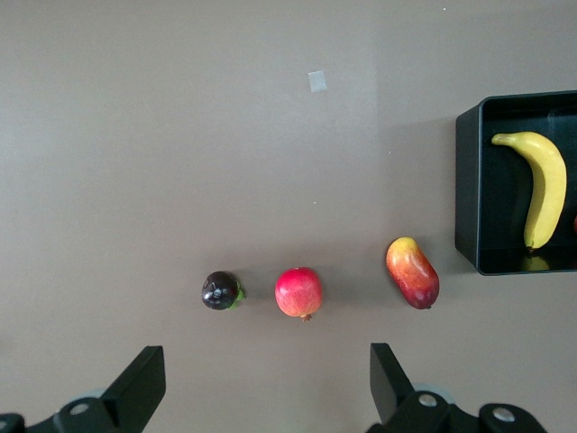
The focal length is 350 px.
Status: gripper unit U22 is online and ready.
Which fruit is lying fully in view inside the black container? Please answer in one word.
Banana
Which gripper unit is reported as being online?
Unit U22
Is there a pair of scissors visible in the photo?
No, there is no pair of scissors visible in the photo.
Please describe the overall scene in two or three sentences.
A plain greyish-beige surface holds three separate items in a loose row: a dark purple one with a green end, a pinkish-red round fruit, and a red and yellow fruit. At the right is a black container with a yellow banana inside, and a small pale square lies on the surface near the top. Two dark gripper fingers extend into view along the bottom edge.
The banana @ 542,184 or the spot at pixel 310,346: which one is nearer the camera?
The banana @ 542,184.
